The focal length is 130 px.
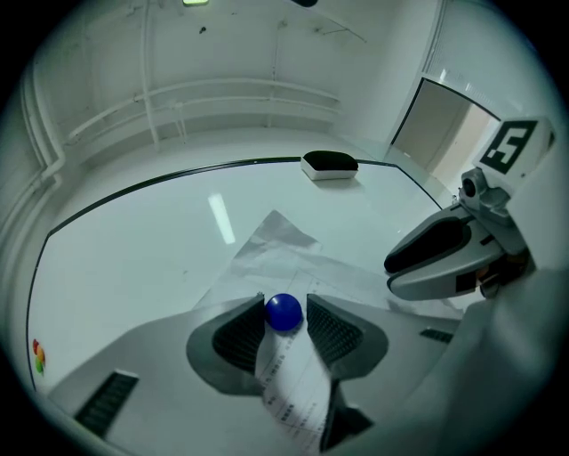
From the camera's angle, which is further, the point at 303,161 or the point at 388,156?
the point at 388,156

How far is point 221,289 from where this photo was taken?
4.03 inches

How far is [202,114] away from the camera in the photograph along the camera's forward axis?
1.08 m

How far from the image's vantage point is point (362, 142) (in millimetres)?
1398

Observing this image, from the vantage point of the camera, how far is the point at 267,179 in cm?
21.0

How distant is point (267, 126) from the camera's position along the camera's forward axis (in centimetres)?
159.0

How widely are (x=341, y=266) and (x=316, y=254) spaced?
0.03 meters

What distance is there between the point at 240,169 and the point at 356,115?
2.07m

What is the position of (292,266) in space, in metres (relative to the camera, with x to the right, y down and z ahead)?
(0.007, 0.037, 0.126)

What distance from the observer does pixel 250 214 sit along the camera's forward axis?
15.9cm

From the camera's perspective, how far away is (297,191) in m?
0.20

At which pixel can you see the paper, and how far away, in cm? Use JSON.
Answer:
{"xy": [266, 249], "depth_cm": 13.3}

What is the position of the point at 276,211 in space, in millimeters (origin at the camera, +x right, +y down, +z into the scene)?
(-12, -21, 168)

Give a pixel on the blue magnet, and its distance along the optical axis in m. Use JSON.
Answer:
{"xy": [283, 312], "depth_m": 0.093}

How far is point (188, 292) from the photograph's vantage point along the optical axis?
0.310 ft

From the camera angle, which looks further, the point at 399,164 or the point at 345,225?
the point at 399,164

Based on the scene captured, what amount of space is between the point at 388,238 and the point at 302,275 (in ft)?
0.49

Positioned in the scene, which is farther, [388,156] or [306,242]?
[388,156]

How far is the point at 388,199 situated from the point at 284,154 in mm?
989
